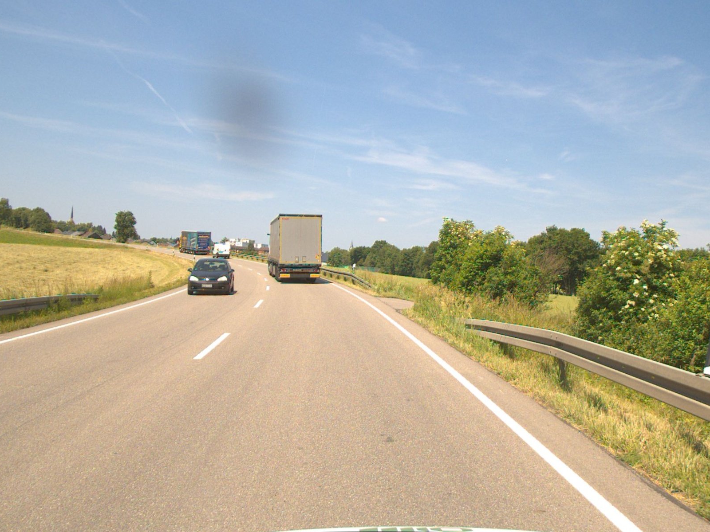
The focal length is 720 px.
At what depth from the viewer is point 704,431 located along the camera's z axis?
572 centimetres

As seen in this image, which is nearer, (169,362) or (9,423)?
(9,423)

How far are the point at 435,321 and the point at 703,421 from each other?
11207 millimetres

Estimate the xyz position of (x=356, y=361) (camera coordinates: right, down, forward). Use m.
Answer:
(0.04, 1.41, 11.06)

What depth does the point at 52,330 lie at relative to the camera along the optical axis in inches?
616

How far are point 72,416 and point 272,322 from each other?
35.1ft

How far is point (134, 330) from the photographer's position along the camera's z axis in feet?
51.6

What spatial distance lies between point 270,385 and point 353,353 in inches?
126

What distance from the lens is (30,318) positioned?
16.9m

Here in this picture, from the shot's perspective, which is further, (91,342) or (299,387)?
(91,342)

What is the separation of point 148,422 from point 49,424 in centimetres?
92

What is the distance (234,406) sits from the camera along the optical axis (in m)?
7.57

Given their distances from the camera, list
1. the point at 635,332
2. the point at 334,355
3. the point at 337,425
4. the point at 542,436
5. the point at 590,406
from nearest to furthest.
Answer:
the point at 542,436 < the point at 337,425 < the point at 590,406 < the point at 334,355 < the point at 635,332

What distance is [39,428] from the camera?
658cm

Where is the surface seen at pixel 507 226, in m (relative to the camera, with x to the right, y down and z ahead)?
(7.68, -1.91, 35.85)

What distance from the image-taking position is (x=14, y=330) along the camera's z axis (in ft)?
51.2

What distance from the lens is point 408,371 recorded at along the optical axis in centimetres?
1010

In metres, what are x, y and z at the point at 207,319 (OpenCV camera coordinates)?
(-3.76, 1.31, 18.43)

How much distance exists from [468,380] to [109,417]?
175 inches

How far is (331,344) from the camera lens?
1321 centimetres

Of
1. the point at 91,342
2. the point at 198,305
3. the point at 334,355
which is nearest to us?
the point at 334,355

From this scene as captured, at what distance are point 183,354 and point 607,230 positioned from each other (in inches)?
514

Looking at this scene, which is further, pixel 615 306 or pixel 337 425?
pixel 615 306
